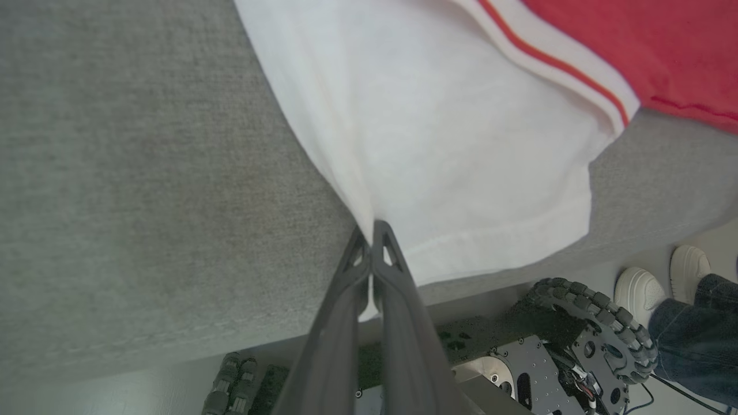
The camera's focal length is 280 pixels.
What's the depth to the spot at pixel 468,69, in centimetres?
Around 9.3 centimetres.
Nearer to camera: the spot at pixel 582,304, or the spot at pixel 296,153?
It's the spot at pixel 296,153.
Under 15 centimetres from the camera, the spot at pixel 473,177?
Yes
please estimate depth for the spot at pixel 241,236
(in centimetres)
The depth is 9.1 centimetres.
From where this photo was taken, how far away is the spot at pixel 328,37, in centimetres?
About 7.7 centimetres.
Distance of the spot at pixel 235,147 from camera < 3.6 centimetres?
No
